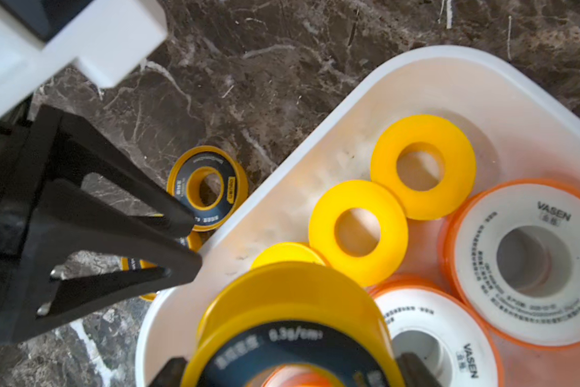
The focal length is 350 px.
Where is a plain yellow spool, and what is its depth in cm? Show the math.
Position in the image: (428, 134)
Edge pixels: (395, 195), (461, 130)
Apparent span = sqrt((461 - 395)^2 + (195 - 130)^2) = 93 px
Real span ≈ 5.1 cm
Distance from the camera = focal length * real span / apparent span = 350 * 5.1 / 93 = 19.2 cm
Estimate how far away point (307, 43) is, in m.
0.257
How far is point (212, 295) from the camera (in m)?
0.208
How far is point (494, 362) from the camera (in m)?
0.157
